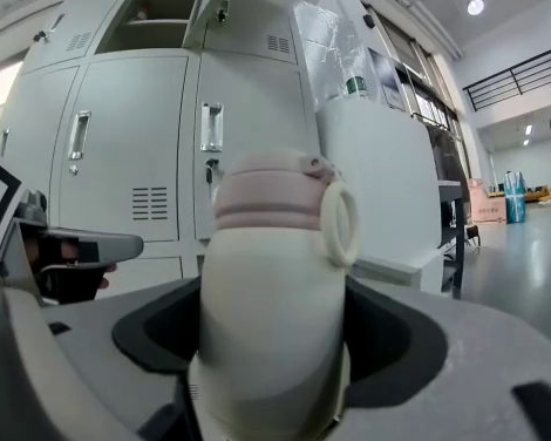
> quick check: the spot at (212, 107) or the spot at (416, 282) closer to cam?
The spot at (416, 282)
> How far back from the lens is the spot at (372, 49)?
1123 mm
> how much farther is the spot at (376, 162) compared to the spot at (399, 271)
209 mm
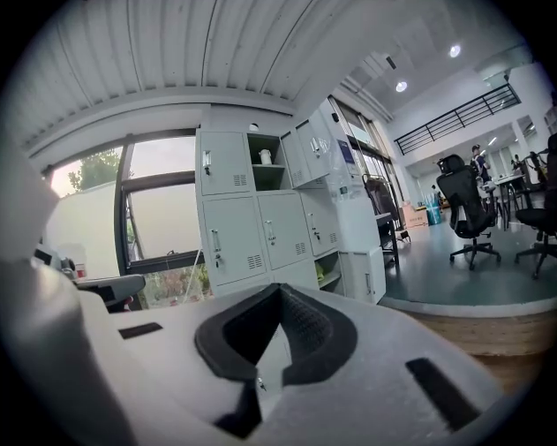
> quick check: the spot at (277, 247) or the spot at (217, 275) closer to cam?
The spot at (217, 275)
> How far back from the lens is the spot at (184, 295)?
1123 mm
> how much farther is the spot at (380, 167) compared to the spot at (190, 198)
1936 mm
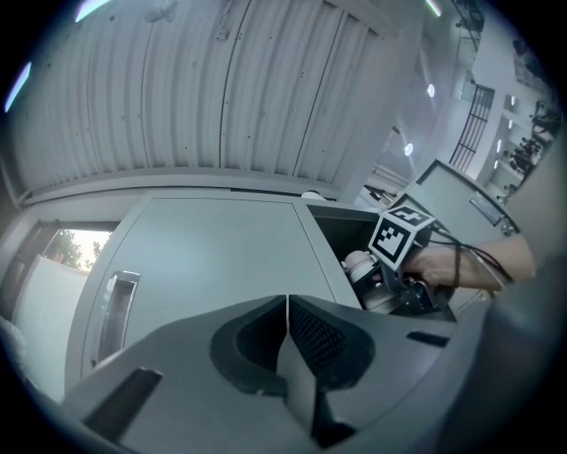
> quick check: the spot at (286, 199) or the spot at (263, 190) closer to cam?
The spot at (286, 199)
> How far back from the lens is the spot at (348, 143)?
1180 mm
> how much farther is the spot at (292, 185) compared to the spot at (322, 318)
1161 mm
